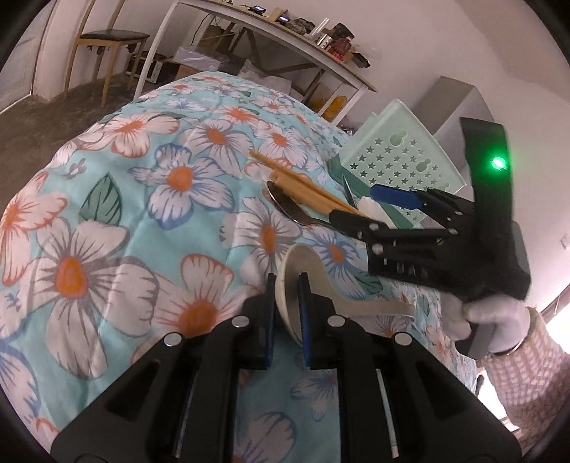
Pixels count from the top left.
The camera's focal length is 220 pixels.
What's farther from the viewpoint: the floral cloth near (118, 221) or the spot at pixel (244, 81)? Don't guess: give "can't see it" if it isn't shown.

The spot at pixel (244, 81) sits farther back.

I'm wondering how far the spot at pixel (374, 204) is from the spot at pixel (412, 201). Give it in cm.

Somewhere around 7.3 centimetres.

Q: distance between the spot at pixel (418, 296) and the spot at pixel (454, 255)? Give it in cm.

Straight line: 14.6 centimetres.

